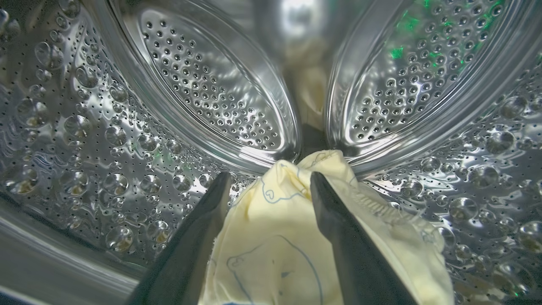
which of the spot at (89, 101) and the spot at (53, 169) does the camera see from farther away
the spot at (89, 101)
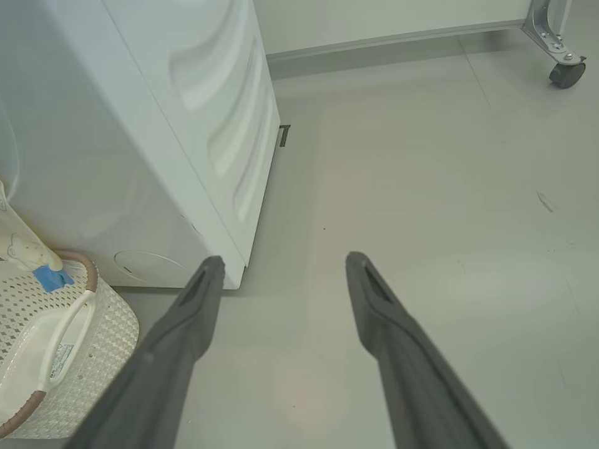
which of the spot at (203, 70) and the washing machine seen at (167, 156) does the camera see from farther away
the spot at (203, 70)
